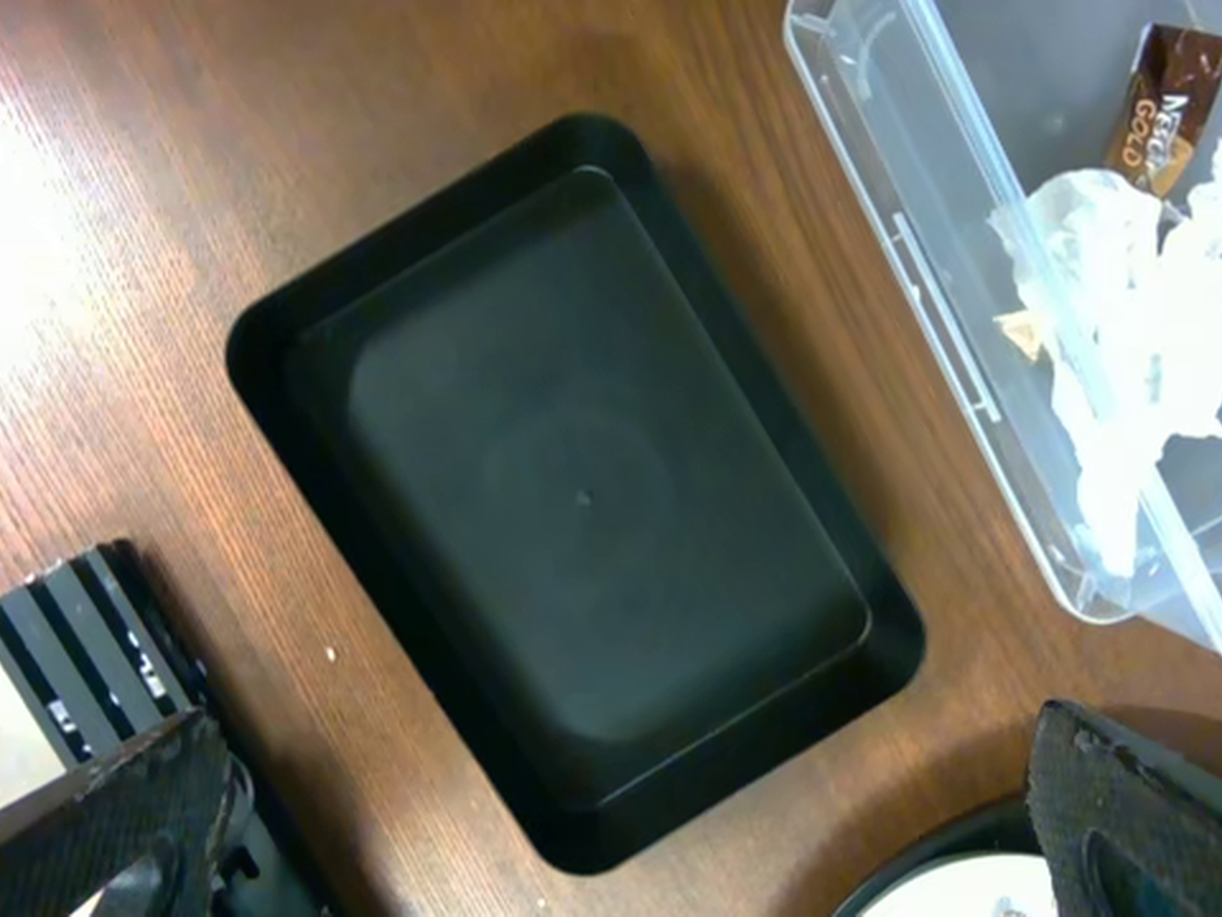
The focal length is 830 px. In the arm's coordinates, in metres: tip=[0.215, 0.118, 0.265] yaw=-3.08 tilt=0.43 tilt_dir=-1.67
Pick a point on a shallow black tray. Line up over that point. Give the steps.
Shallow black tray: at (581, 485)
Going straight down, the gripper lands at: (591, 516)
Gap right in the picture: about -0.004 m
Gap up in the picture: about 0.014 m
Picture right, in the arm's axes = (cos(yaw), sin(yaw)) = (cos(-3.08), sin(-3.08)) = (-0.998, -0.062)
Picture up, in the arm's axes = (-sin(yaw), cos(yaw)) = (0.062, -0.998)
Move = gap right * picture right + gap up * picture up = -0.004 * (-0.998, -0.062) + 0.014 * (0.062, -0.998) = (0.005, -0.014) m
Goal = tip + move = (0.215, 0.118) + (0.005, -0.014) = (0.220, 0.104) m
Length of the move = sqrt(0.005^2 + (-0.014)^2) = 0.015 m
Lined up already (within 0.02 m)? 0.015 < 0.02, so yes
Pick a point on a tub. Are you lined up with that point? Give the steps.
Tub: at (938, 281)
Going straight down, the gripper lands at: (591, 516)
Gap right in the picture: about 0.154 m
Gap up in the picture: about 0.108 m
Picture right, in the arm's axes = (cos(yaw), sin(yaw)) = (cos(-3.08), sin(-3.08)) = (-0.998, -0.062)
Picture up, in the arm's axes = (-sin(yaw), cos(yaw)) = (0.062, -0.998)
Move = gap right * picture right + gap up * picture up = 0.154 * (-0.998, -0.062) + 0.108 * (0.062, -0.998) = (-0.147, -0.117) m
Goal = tip + move = (0.215, 0.118) + (-0.147, -0.117) = (0.068, 0.001) m
Length of the move = sqrt((-0.147)^2 + (-0.117)^2) = 0.188 m
Lined up (within 0.02 m)? 0.188 >= 0.02, so no
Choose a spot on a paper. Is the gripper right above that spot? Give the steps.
Paper: at (1131, 304)
Going straight down, the gripper lands at: (591, 516)
Gap right in the picture: about 0.218 m
Gap up in the picture: about 0.093 m
Picture right, in the arm's axes = (cos(yaw), sin(yaw)) = (cos(-3.08), sin(-3.08)) = (-0.998, -0.062)
Picture up, in the arm's axes = (-sin(yaw), cos(yaw)) = (0.062, -0.998)
Move = gap right * picture right + gap up * picture up = 0.218 * (-0.998, -0.062) + 0.093 * (0.062, -0.998) = (-0.212, -0.106) m
Goal = tip + move = (0.215, 0.118) + (-0.212, -0.106) = (0.003, 0.012) m
Length of the move = sqrt((-0.212)^2 + (-0.106)^2) = 0.237 m
Lined up (within 0.02 m)? 0.237 >= 0.02, so no
